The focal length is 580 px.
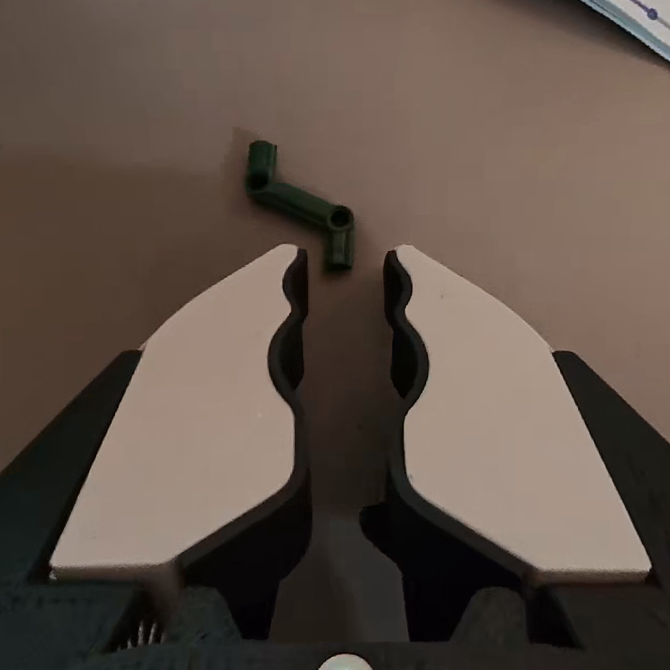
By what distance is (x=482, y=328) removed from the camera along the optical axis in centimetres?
9.9

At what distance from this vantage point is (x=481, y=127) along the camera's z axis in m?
0.157

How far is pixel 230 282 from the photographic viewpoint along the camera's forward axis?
11.1 centimetres

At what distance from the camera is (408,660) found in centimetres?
5.4

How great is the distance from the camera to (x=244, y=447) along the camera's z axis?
0.261ft

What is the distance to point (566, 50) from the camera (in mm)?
159

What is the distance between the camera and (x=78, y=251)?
0.157 m

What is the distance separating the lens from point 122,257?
0.156 metres
